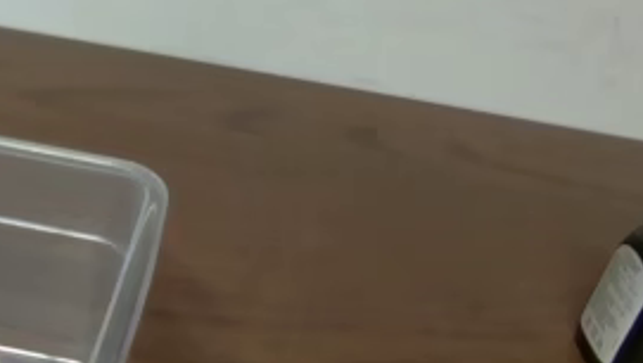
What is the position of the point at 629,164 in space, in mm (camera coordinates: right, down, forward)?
(235, -13, 611)

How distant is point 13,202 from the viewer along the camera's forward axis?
27.1 centimetres

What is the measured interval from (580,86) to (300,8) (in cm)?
23.3

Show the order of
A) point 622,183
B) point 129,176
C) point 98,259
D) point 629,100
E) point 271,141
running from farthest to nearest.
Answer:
1. point 629,100
2. point 622,183
3. point 271,141
4. point 98,259
5. point 129,176

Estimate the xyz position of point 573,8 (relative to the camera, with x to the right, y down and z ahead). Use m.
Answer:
(0.189, -0.131, 0.598)

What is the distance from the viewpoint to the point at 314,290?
39.5cm

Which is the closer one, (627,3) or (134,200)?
(134,200)

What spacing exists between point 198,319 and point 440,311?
12.7cm

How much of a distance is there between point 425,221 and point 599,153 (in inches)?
8.39

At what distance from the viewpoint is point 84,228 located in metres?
0.275

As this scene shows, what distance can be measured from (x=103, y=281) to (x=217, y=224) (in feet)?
0.456

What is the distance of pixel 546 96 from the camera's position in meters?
0.634

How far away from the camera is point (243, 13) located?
0.585 metres

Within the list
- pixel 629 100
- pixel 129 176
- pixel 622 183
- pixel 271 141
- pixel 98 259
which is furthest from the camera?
pixel 629 100

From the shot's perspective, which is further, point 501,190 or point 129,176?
point 501,190

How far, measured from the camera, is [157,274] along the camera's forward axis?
0.378 metres

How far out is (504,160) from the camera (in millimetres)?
572

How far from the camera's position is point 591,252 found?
488 millimetres

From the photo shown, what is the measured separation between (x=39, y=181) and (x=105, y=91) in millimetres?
276

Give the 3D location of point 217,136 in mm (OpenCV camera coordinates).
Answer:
(-70, -30, 507)

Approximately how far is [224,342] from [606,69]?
1.366 ft

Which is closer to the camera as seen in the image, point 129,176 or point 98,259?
point 129,176

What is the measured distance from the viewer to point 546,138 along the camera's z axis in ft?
2.040
